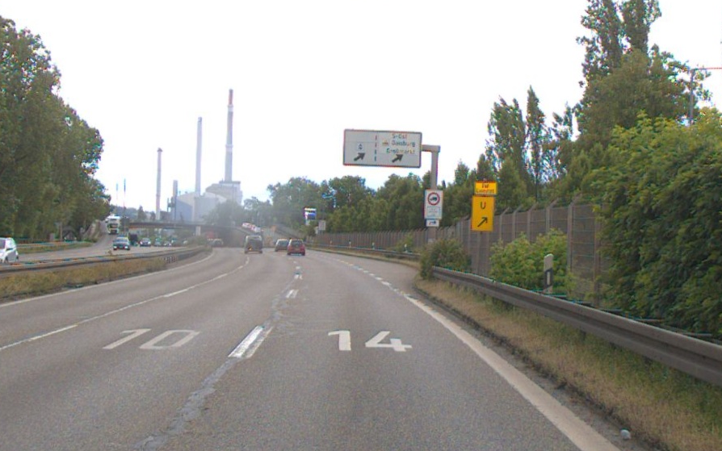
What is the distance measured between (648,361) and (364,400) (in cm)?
301

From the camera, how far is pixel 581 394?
1262 cm

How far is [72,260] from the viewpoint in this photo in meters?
47.3

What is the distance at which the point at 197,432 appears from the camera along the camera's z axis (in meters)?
10.5

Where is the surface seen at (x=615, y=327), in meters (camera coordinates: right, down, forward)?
(2.79, 1.06, 14.15)

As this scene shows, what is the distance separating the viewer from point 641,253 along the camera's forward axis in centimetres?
1726

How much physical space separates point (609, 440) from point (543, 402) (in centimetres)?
222

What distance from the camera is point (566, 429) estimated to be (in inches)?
417

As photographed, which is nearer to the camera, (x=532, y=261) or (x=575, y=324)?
(x=575, y=324)

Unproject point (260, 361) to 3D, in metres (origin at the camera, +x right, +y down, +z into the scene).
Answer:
(-1.25, 1.62, 16.24)

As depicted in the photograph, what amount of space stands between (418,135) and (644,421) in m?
65.2

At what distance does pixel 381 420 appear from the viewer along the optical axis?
11104mm

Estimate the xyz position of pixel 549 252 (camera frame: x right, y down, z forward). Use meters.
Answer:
(3.39, 0.48, 23.32)

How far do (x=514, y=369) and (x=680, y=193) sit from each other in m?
2.89

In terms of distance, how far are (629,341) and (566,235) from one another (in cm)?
1027

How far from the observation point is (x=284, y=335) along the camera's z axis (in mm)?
20584

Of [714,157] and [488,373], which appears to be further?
[488,373]

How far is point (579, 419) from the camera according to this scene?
36.7 ft

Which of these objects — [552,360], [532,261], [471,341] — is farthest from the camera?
[532,261]

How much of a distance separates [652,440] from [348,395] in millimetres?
3925

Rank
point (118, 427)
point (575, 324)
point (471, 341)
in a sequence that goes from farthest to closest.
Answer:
point (471, 341)
point (575, 324)
point (118, 427)

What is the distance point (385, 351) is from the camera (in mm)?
17680
